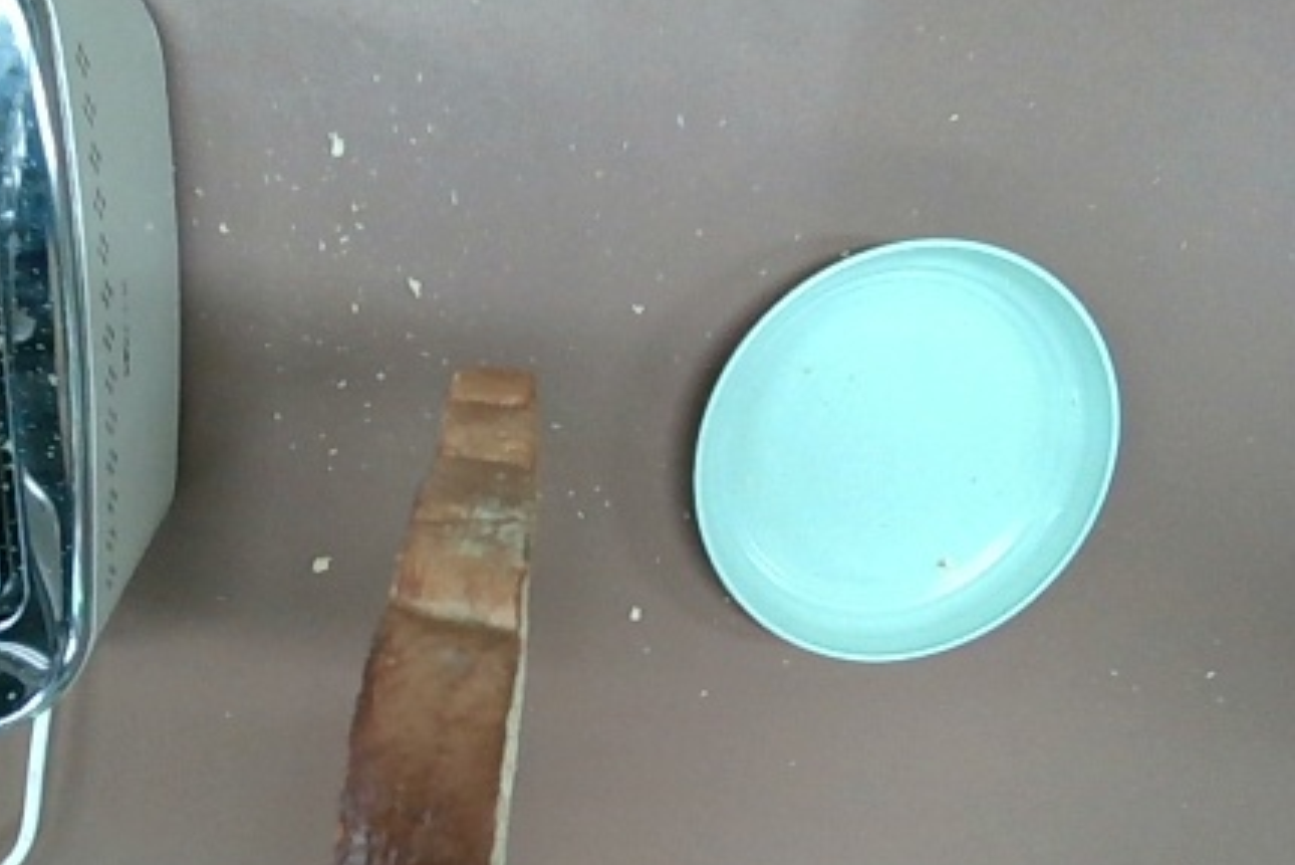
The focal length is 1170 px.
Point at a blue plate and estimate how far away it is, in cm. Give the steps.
Position in the image: (908, 444)
Edge pixels: (697, 450), (1115, 450)
Size in the image = 1115 − 697 = 418 px
Actual size ≈ 19.8 cm
Depth = focal length × actual size / size in the image = 1170 × 19.8 / 418 = 55.4 cm
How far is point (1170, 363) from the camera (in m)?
0.55
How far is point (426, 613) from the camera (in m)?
0.14
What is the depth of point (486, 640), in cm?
14.0
